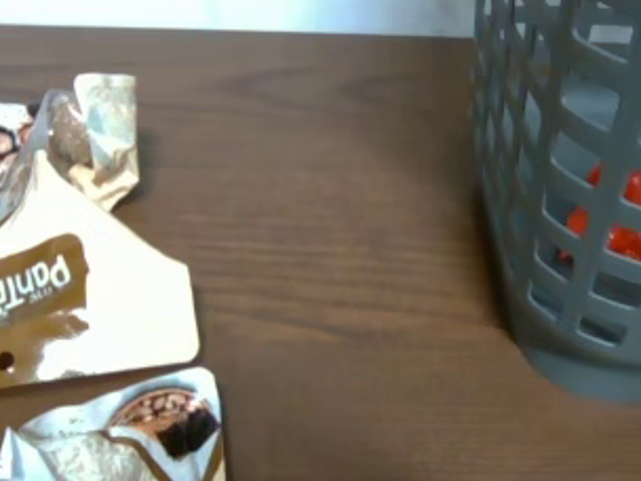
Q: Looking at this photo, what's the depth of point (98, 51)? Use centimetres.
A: The depth is 55.4cm.
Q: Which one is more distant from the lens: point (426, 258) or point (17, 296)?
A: Point (426, 258).
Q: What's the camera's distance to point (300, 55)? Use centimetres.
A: The depth is 56.0cm.
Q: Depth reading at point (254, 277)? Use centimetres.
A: Point (254, 277) sits about 35.7cm away.
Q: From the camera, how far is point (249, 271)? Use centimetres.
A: 36.0cm.
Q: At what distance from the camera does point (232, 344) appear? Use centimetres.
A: I'd say 32.0cm.
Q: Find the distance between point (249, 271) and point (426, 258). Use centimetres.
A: Best guess: 9.5cm.
